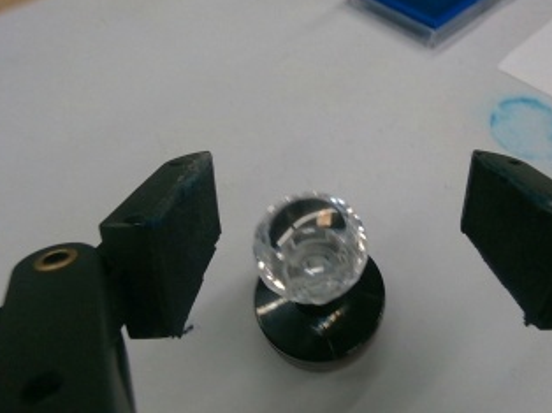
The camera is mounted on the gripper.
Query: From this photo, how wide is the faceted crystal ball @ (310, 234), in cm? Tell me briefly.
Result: The width across the faceted crystal ball @ (310, 234) works out to 3.5 centimetres.
